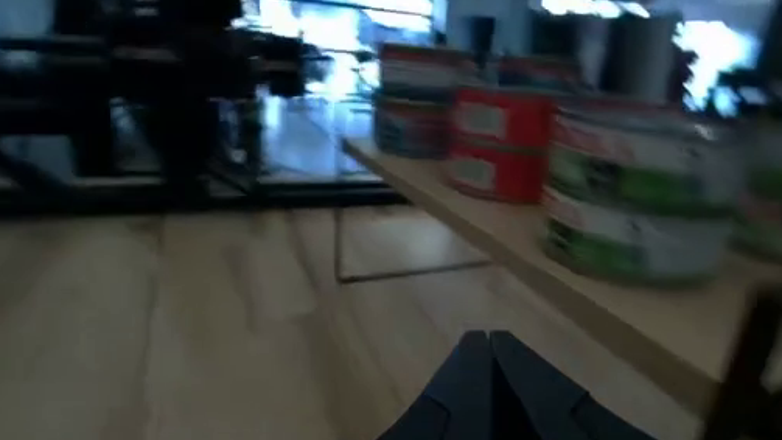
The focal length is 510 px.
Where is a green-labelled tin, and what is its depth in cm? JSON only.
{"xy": [653, 160], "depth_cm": 19.4}
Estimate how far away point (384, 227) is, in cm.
66.3
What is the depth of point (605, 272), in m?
0.214
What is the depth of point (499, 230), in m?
0.265
